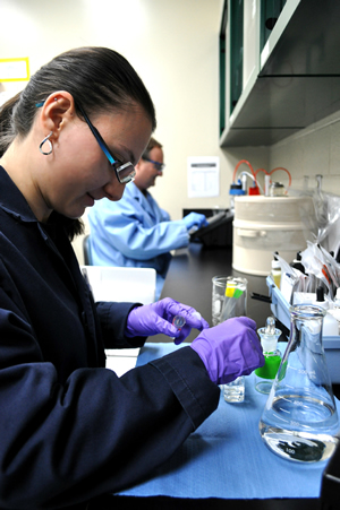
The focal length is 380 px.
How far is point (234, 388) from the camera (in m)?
0.714
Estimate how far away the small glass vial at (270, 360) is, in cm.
75.3
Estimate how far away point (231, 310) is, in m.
0.996
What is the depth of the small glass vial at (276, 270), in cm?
120.0
